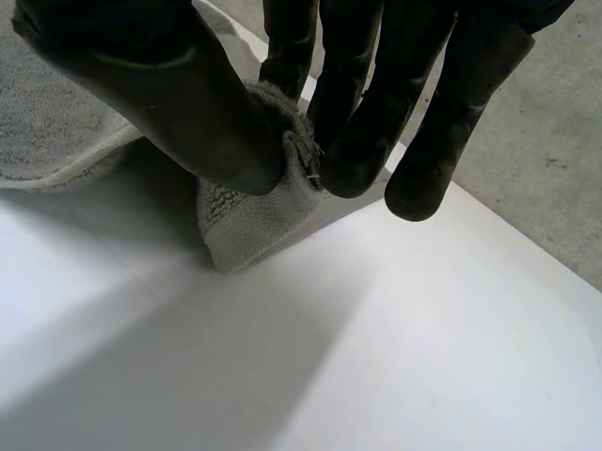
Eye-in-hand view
Q1. I want to know how far the point at (586, 311) is from the point at (596, 205). (in cm)
A1. 17.0 centimeters

Q2. Depth comparison between the point at (274, 420) and the point at (119, 241): which is farther?
A2. the point at (119, 241)

Q3. How far is the point at (405, 259) from where the picture was taken? (in cm)
A3. 30.4 centimeters

Q4. farther from camera: the point at (440, 369) or the point at (590, 240)?
A4. the point at (590, 240)

Q5. What's the z-distance of the point at (596, 205) from the camera? (in cm)
A5. 52.0 centimeters

Q6. Camera-to-point at (586, 311) range? (in cm)
A6. 44.3 centimeters

